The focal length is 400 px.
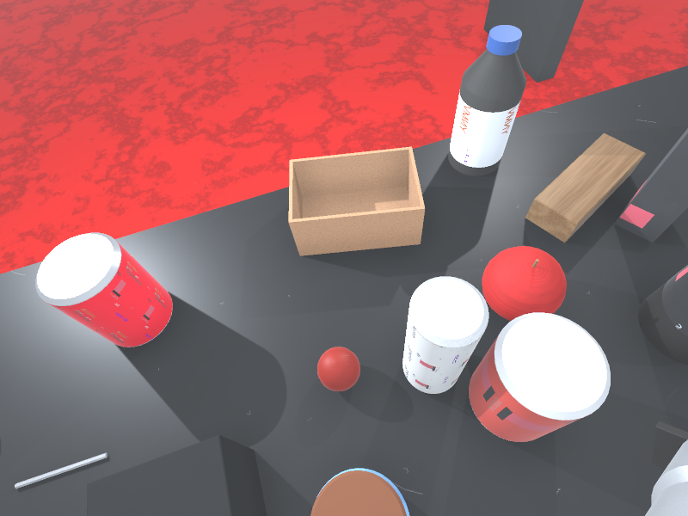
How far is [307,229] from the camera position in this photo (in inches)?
16.57

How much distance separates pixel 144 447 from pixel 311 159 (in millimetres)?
332

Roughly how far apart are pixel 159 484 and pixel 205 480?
3.1 cm

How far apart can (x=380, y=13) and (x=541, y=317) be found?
1960 mm

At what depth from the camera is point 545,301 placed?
35.0cm

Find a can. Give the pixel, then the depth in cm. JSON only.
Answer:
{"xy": [442, 332], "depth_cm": 26.2}

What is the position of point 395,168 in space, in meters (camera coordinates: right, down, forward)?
(0.060, -0.105, 0.474)

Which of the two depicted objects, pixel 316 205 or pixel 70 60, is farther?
pixel 70 60

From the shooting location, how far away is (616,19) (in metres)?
1.672

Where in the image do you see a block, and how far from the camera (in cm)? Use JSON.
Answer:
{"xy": [584, 187], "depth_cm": 43.6}

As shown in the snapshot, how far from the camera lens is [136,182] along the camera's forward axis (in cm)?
141.1

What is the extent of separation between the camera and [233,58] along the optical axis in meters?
1.764

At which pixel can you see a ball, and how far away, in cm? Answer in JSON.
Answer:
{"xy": [338, 369], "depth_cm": 35.2}

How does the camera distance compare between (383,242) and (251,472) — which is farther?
(383,242)

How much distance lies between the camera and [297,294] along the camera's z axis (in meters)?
0.438

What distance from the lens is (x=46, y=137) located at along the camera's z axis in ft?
5.217

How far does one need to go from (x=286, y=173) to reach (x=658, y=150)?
106.2 centimetres

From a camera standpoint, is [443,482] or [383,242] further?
[383,242]

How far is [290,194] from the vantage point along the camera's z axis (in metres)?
0.429

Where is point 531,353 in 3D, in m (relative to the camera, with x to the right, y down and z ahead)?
(0.128, 0.065, 0.274)
